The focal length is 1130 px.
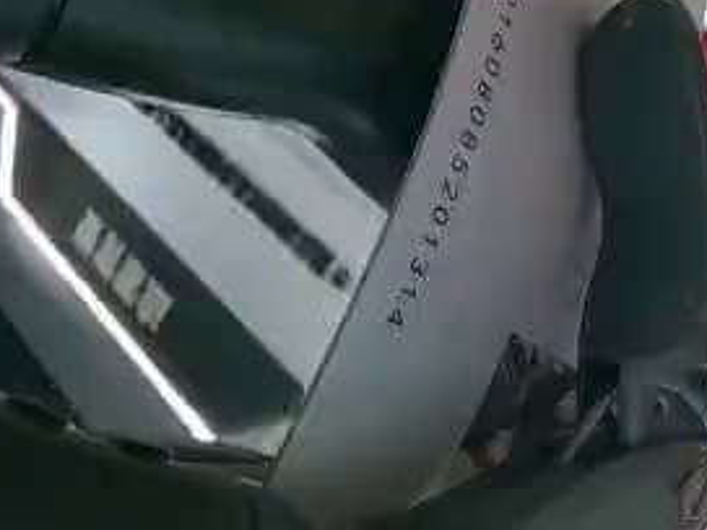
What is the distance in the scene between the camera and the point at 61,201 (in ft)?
14.100

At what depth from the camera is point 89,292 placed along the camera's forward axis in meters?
4.072

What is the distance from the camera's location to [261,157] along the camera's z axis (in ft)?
11.837

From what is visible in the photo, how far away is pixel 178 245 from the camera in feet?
12.487
